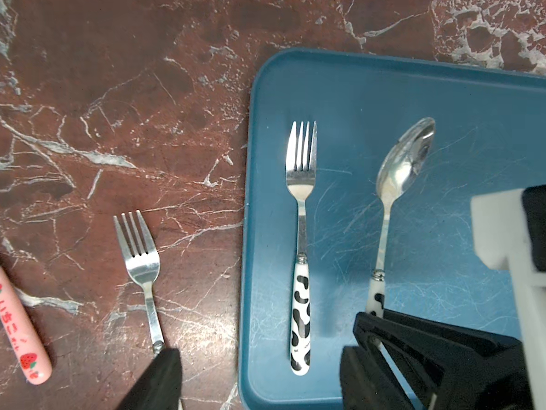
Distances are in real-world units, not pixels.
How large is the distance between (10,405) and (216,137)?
0.762ft

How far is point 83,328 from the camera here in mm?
226

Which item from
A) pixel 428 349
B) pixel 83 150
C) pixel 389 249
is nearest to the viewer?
pixel 428 349

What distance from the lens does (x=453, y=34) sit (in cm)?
25.9

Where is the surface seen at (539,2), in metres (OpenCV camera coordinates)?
(0.234, -0.167, 0.272)

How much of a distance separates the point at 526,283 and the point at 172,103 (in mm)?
218

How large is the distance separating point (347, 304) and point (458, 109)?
0.177m

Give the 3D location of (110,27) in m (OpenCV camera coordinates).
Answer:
(-0.114, -0.117, 0.205)

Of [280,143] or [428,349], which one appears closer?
[428,349]

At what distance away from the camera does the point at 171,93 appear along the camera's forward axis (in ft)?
0.719

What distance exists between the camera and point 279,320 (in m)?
0.251

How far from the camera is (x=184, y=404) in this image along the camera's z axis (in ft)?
0.815

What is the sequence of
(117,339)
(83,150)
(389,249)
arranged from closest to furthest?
(83,150), (117,339), (389,249)

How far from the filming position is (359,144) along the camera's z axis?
246 mm

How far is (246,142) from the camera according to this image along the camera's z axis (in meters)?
0.234

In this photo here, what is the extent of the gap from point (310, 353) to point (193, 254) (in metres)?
0.120

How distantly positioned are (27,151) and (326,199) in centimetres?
21.6

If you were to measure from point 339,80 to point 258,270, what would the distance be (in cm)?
15.1

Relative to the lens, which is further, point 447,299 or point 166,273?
point 447,299

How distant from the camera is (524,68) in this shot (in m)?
0.277

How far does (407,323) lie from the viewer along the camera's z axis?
199mm

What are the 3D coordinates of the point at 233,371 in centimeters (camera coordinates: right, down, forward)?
(-3.2, 12.3, 25.4)
